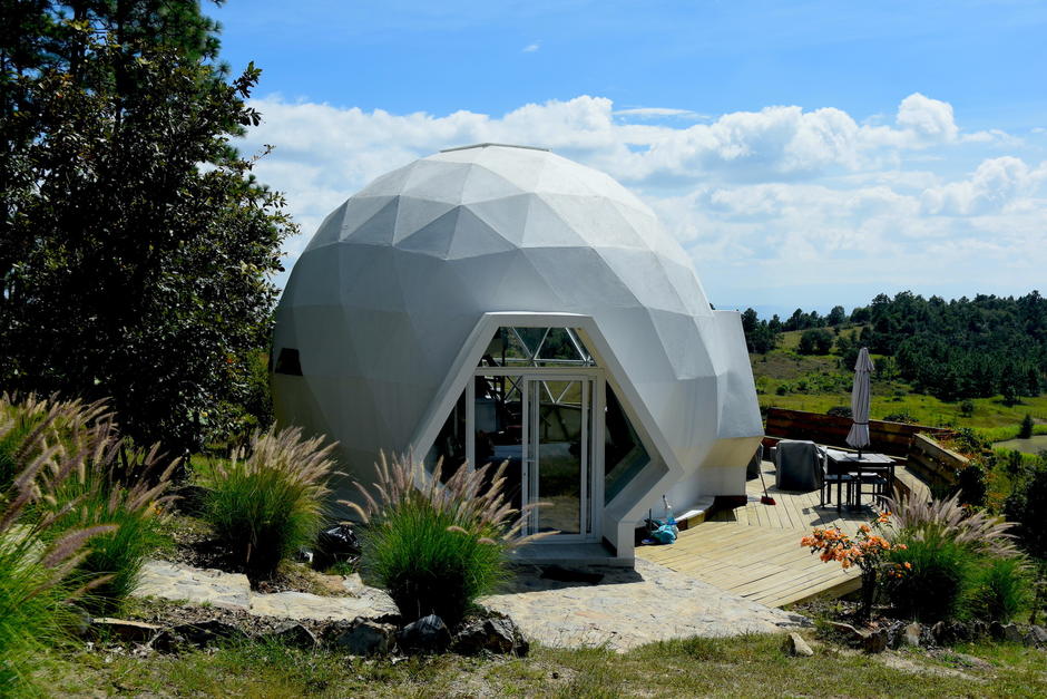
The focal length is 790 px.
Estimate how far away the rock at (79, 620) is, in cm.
504.7
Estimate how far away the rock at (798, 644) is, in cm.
780.5
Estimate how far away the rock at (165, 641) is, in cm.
546.1
